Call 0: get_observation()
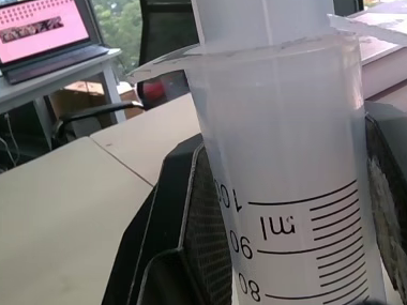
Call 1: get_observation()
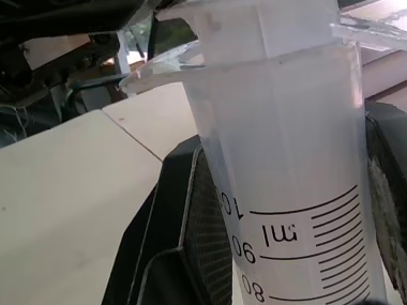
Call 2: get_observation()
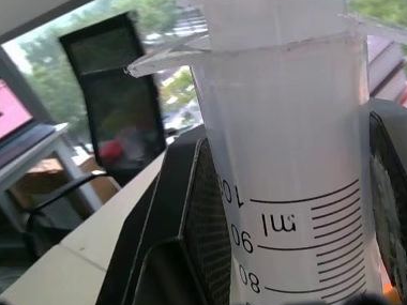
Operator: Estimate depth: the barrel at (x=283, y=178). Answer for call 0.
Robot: I'd estimate 7.9 centimetres.
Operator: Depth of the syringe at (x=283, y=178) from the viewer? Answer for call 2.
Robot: About 8.0 centimetres from the camera.
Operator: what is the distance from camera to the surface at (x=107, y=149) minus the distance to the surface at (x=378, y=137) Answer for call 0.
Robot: Just about 50.8 centimetres.
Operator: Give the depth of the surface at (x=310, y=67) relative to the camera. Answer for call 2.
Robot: 7.2 centimetres or so.
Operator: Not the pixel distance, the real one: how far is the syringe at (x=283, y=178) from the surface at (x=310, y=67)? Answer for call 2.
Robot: 2.1 centimetres or so.
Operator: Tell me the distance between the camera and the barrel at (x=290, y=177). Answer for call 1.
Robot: Somewhere near 7.7 centimetres.
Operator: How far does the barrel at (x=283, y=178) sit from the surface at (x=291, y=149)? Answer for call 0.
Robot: Close to 0.6 centimetres.
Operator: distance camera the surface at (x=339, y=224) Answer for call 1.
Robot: 8.1 centimetres.
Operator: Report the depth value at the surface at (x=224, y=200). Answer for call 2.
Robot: I'd say 8.9 centimetres.
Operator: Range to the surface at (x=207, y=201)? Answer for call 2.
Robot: I'd say 8.3 centimetres.
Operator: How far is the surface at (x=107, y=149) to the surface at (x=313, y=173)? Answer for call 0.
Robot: 52.9 centimetres or so.
